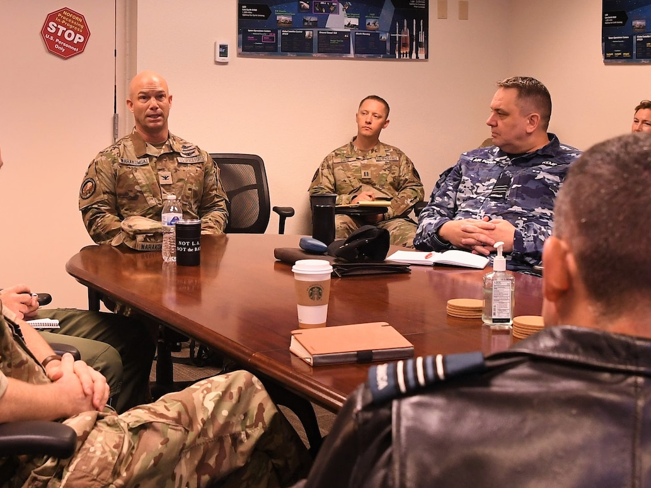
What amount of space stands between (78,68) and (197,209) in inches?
71.6

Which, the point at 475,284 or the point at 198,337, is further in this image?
the point at 475,284

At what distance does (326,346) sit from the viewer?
197 centimetres

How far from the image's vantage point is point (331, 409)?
173 cm

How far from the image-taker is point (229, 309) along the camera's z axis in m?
2.53

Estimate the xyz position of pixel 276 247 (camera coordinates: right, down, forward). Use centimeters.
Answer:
(-19, 2, 370)

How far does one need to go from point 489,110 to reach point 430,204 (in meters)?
3.10

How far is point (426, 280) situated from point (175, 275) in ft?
2.73

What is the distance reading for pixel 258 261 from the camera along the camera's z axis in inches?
134

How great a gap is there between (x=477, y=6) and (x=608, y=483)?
6537mm

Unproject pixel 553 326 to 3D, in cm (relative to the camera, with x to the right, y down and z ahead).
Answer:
(25, 9, 101)

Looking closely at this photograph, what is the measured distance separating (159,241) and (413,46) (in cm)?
360

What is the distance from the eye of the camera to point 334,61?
6.57 m

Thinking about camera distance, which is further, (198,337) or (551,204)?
(551,204)

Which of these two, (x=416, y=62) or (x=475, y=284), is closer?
(x=475, y=284)

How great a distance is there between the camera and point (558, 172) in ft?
12.5

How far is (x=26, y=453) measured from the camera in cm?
167

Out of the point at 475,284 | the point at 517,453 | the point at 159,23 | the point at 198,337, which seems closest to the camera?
the point at 517,453

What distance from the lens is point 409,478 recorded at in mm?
897

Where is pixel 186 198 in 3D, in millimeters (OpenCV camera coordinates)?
(-691, -228, 4697)

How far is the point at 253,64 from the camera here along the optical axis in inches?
249

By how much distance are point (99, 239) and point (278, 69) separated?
253 centimetres

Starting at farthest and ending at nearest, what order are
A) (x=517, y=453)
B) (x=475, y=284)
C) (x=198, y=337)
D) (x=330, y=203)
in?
(x=330, y=203) > (x=475, y=284) > (x=198, y=337) > (x=517, y=453)
